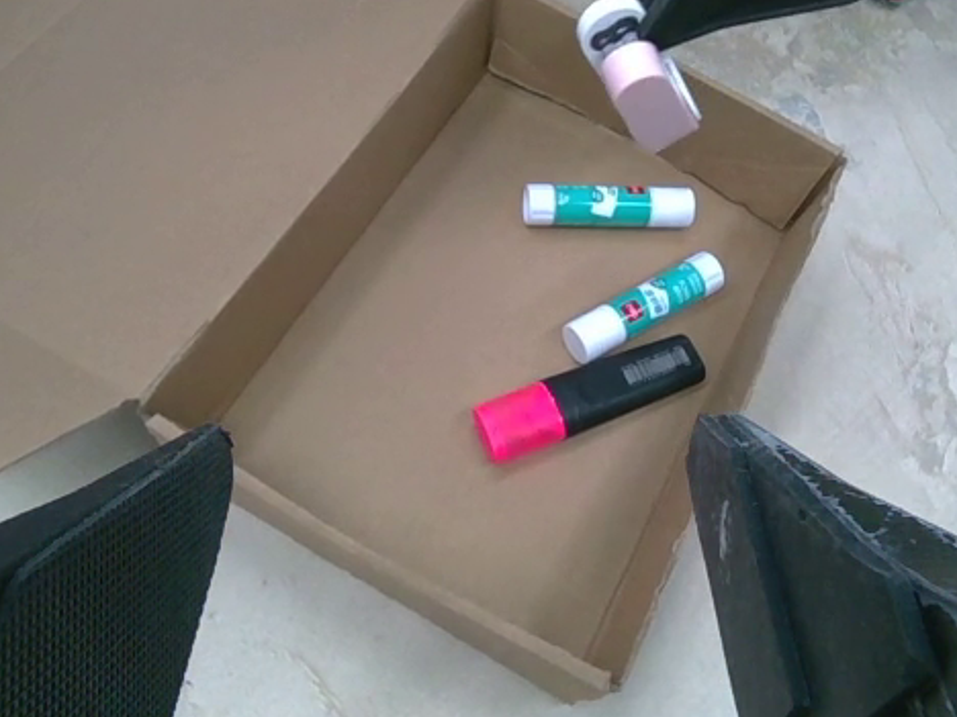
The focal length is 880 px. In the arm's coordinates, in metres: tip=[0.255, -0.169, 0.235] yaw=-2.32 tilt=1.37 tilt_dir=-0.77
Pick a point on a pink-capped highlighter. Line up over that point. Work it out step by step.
Pink-capped highlighter: at (591, 395)
Going straight down, the gripper lands at: (429, 610)
Offset right in the picture ≈ 0.065 m
Offset up in the picture ≈ 0.095 m
Picture right, in the arm's axes = (cos(yaw), sin(yaw)) = (cos(-2.32), sin(-2.32)) = (-0.681, -0.732)
Picture up, in the arm's axes = (-sin(yaw), cos(yaw)) = (0.732, -0.681)
Move = offset right × picture right + offset up × picture up = 0.065 × (-0.681, -0.732) + 0.095 × (0.732, -0.681) = (0.025, -0.112) m
New position = tip + move = (0.255, -0.169) + (0.025, -0.112) = (0.280, -0.281) m
Length of the move = √(0.025² + (-0.112)²) = 0.115 m
Lined up to begin with (within 0.02 m)? 0.115 ≥ 0.02, so no
